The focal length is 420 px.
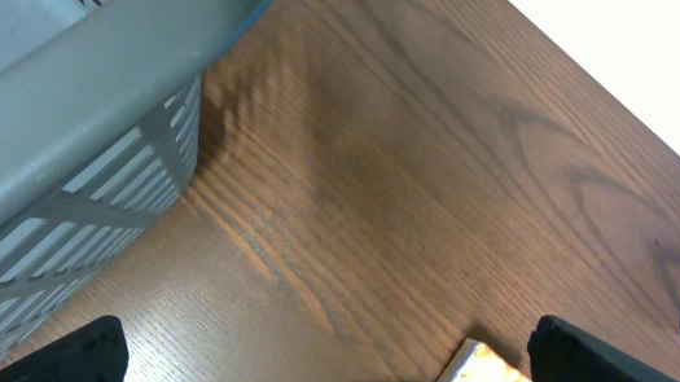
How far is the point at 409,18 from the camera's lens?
0.392 meters

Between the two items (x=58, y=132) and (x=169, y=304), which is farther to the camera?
(x=169, y=304)

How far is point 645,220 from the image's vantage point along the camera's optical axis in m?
0.408

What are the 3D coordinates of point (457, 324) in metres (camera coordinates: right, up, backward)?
(0.097, -0.111, -0.351)

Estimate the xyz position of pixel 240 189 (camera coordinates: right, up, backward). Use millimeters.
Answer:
(-79, 1, -331)

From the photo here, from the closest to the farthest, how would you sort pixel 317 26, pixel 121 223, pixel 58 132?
pixel 58 132 < pixel 121 223 < pixel 317 26

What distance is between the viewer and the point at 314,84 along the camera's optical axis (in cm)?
36.0

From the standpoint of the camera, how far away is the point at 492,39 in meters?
0.407

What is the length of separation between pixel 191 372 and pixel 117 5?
285 mm

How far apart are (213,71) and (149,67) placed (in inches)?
11.06

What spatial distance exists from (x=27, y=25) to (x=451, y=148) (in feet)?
1.130

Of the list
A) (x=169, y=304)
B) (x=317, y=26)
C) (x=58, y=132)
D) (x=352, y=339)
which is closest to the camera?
(x=58, y=132)

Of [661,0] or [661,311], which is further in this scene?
[661,311]

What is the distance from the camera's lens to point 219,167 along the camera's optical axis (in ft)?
1.086

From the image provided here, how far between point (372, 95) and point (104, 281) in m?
0.260

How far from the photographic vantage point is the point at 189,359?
0.992ft

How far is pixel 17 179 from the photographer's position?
0.073 meters

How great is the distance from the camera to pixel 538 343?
9.0 cm

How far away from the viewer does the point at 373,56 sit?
14.84 inches

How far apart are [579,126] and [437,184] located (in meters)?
0.162

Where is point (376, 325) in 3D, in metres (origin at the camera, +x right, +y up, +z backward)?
(0.029, -0.107, -0.336)

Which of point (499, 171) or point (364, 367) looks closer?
point (364, 367)

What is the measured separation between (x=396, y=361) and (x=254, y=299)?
123 millimetres
